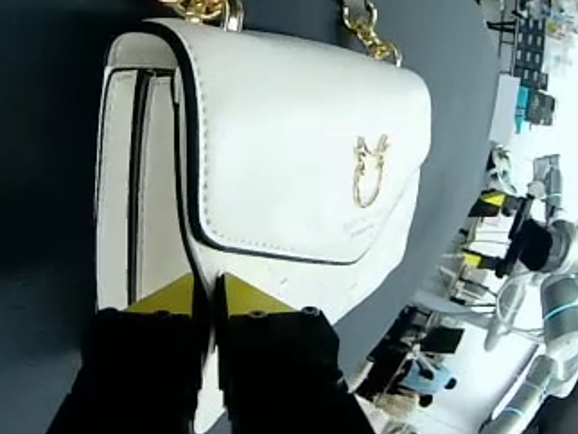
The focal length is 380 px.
From where the picture was taken, the bag at x=280, y=167 is about 0.12 m away.
As far as I can tell, the spot at pixel x=525, y=31 is 3.82 m from the camera.
Seen from the camera, the spot at pixel x=530, y=74 lies at a depth of 3.92 m.
